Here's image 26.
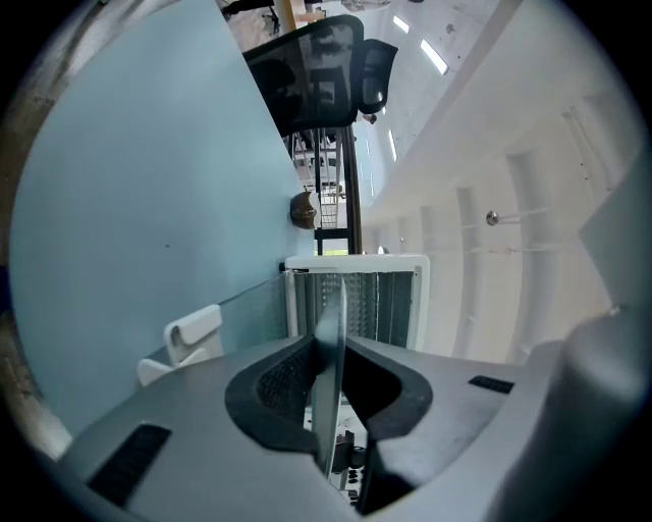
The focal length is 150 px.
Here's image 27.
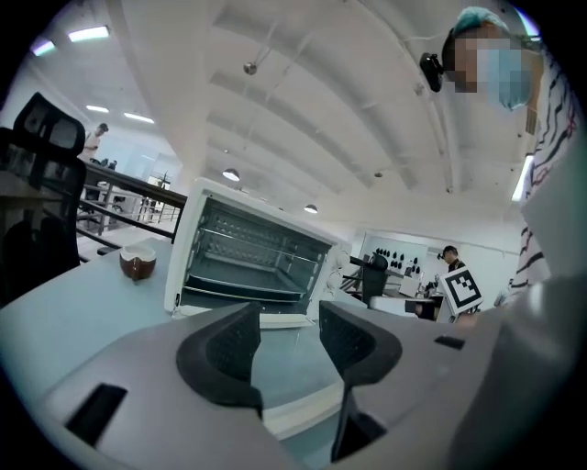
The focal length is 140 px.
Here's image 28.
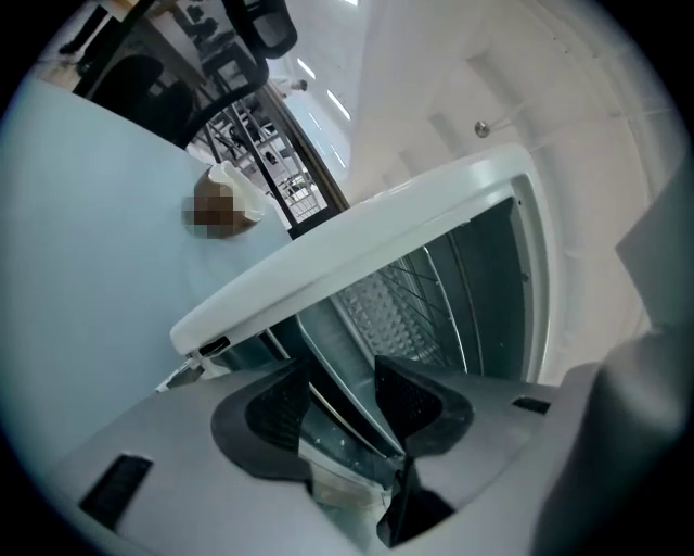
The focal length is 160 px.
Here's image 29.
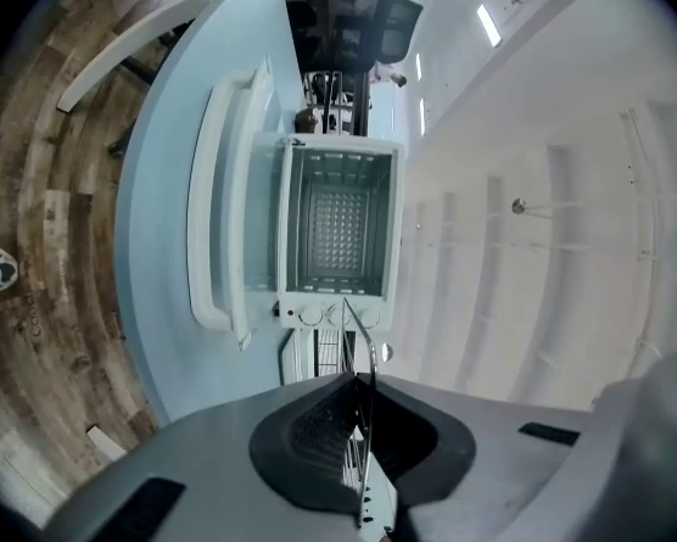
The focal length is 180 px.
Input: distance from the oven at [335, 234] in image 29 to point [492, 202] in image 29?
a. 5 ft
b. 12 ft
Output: b
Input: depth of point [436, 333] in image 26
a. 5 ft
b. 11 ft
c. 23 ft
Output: b
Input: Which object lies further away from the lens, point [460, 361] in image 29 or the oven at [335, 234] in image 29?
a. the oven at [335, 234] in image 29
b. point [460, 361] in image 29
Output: b
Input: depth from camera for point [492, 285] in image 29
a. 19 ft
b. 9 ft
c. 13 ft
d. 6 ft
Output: b
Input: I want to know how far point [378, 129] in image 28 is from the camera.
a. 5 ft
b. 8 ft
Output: b
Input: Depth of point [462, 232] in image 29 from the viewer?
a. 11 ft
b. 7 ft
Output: a
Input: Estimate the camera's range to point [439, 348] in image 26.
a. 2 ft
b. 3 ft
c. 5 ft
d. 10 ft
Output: d
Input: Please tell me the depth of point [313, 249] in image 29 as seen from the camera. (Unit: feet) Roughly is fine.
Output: 2 ft.
